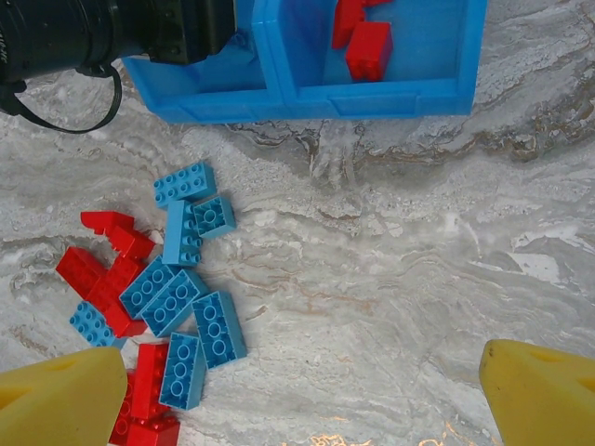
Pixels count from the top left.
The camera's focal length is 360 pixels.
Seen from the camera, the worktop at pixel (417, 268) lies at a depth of 0.303 m.
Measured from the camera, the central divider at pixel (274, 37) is 0.277 m away.
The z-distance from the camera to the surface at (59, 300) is 0.426 m.
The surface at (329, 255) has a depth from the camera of 0.331 m.
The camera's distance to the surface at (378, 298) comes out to 0.309 m.
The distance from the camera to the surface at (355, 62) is 0.330 m.
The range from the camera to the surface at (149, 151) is 0.431 m.
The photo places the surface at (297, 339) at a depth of 0.324 m.
